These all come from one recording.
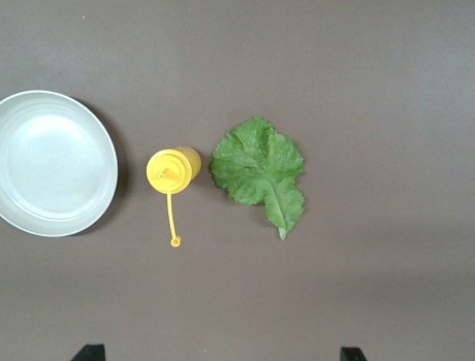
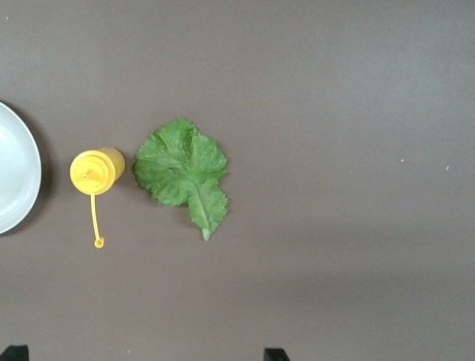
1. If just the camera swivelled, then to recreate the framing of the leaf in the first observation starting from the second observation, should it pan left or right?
Left.
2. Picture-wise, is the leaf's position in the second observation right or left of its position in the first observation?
Left.
